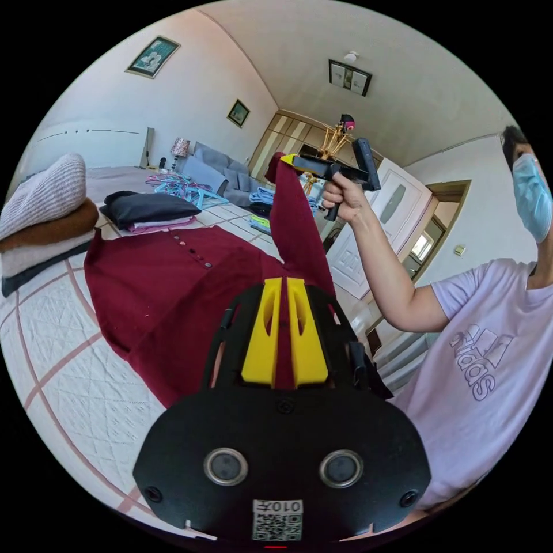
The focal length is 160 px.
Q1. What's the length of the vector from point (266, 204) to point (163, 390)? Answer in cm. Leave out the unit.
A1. 100.9

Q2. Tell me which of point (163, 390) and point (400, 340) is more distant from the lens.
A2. point (400, 340)

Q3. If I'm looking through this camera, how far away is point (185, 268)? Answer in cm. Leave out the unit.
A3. 39.7

